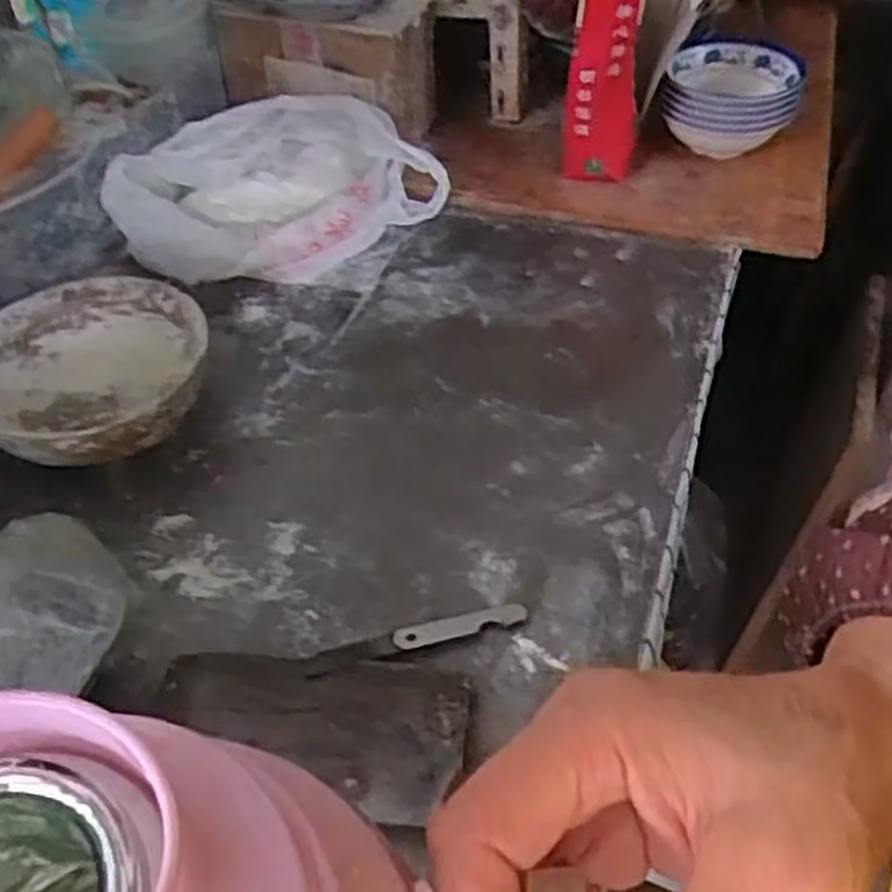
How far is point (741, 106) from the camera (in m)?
0.99
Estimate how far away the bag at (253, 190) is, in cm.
93.3
